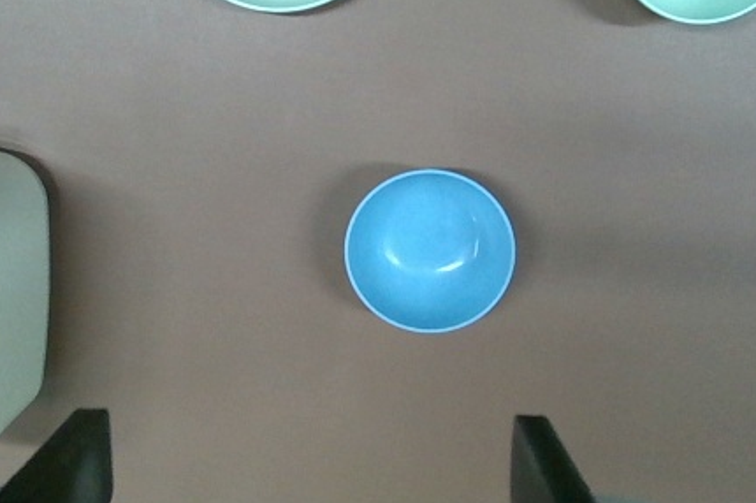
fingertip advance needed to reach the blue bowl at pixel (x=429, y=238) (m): 0.427
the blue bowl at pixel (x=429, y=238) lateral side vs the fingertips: right
